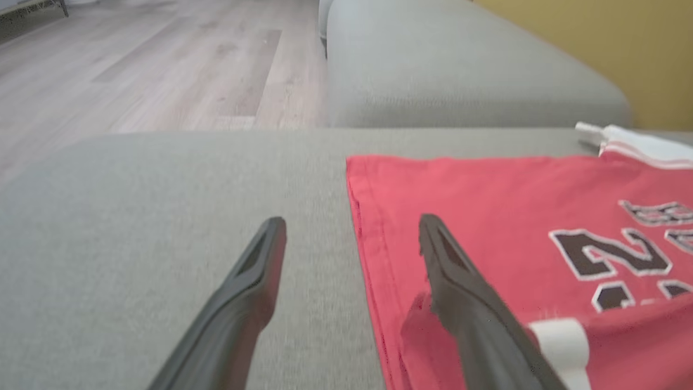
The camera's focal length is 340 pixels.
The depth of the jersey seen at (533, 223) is 262 millimeters.
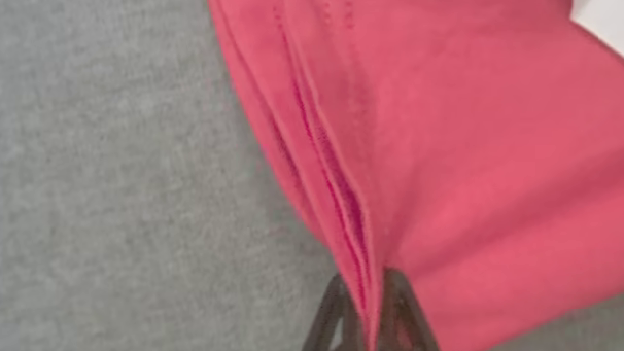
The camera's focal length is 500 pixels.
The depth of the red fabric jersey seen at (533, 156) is 125 millimeters.
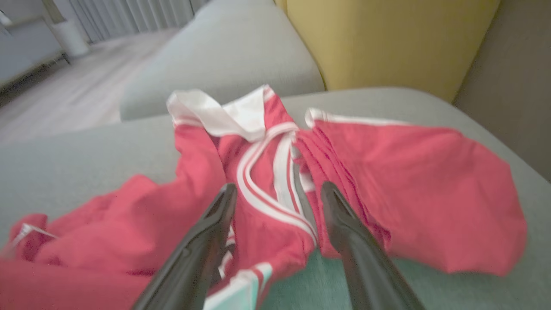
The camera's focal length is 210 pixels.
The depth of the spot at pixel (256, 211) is 183 millimeters.
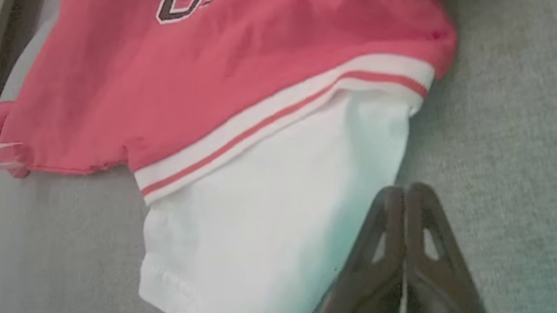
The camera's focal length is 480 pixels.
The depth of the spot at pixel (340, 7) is 167 millimeters.
